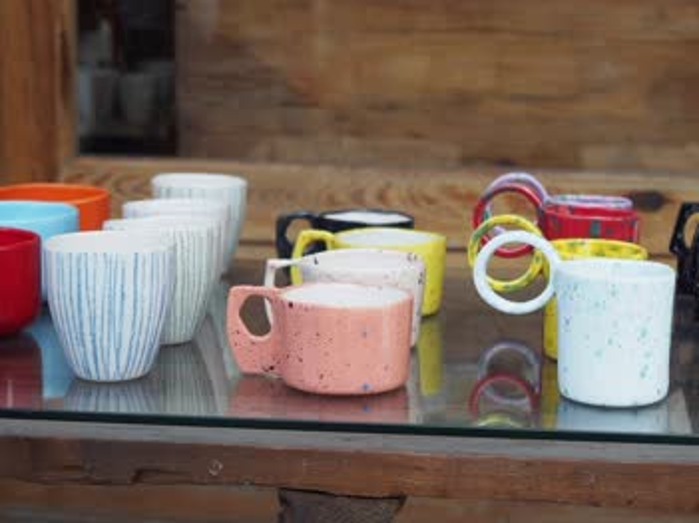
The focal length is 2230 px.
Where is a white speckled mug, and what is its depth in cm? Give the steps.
Position in the image: (600, 323)
Edges: (498, 235), (668, 380)
Span in pixels = √((668 - 498)² + (380 - 235)²) = 223 px
Actual span ≈ 15.2 cm
Depth = focal length · actual span / span in pixels = 2230 · 15.2 / 223 = 152.0 cm
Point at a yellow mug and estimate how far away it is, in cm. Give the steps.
Position in the image: (393, 243)
Edges: (299, 235), (445, 265)
Span in pixels = √((445 - 299)² + (265 - 235)²) = 149 px
Actual span ≈ 12.0 cm
Depth = focal length · actual span / span in pixels = 2230 · 12.0 / 149 = 179.6 cm
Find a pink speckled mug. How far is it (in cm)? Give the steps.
Position in the image: (327, 337)
Edges: (228, 331), (407, 343)
Span in pixels = √((407 - 228)² + (343 - 331)²) = 179 px
Actual span ≈ 12.3 cm
Depth = focal length · actual span / span in pixels = 2230 · 12.3 / 179 = 153.2 cm
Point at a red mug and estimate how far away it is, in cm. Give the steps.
Position in the image: (564, 215)
Edges: (474, 207), (638, 221)
Span in pixels = √((638 - 474)² + (221 - 207)²) = 165 px
Actual span ≈ 13.3 cm
Depth = focal length · actual span / span in pixels = 2230 · 13.3 / 165 = 179.8 cm
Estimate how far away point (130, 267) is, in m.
1.551
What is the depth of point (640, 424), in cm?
148.9
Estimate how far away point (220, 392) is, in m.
1.547
